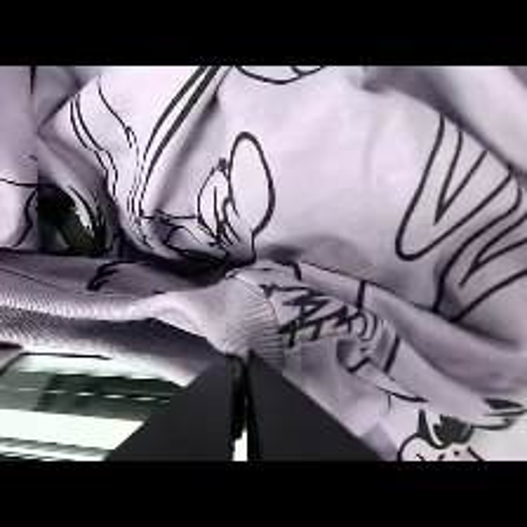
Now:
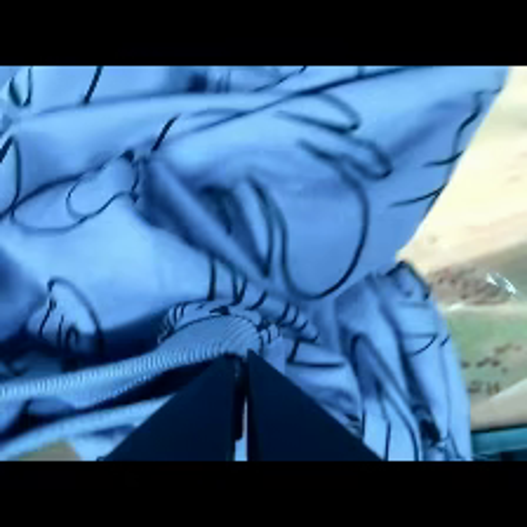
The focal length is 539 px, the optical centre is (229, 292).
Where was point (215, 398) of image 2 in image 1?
on the gripper
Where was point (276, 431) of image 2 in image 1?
on the gripper
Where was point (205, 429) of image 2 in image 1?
on the gripper
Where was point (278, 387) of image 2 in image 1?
on the gripper
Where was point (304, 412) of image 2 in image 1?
on the gripper
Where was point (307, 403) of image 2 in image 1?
on the gripper
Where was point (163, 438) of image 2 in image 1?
on the gripper
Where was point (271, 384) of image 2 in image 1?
on the gripper
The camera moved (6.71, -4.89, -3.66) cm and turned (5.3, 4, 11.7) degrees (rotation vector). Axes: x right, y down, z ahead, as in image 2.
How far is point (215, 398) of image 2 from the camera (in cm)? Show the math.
In image 1: it moves with the camera, so can't triangulate
Depth by eye ≈ 15.4 cm
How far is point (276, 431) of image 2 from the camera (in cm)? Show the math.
In image 1: it moves with the camera, so can't triangulate
Depth by eye ≈ 14.2 cm
